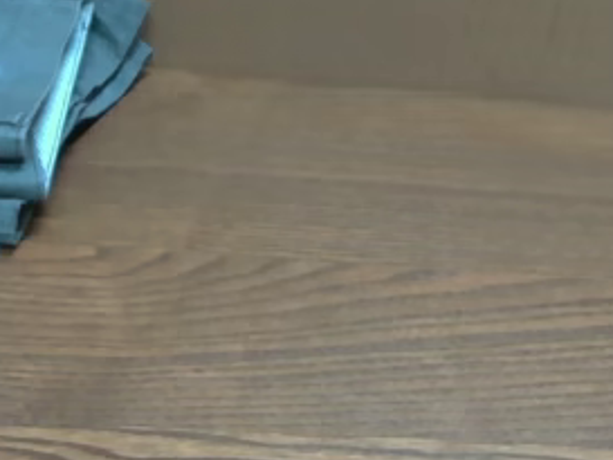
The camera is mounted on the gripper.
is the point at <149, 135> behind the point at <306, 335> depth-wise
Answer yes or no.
Yes.
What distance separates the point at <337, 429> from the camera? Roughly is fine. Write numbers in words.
Three hundred eleven millimetres.
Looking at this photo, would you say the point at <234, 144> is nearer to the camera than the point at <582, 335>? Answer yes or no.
No.
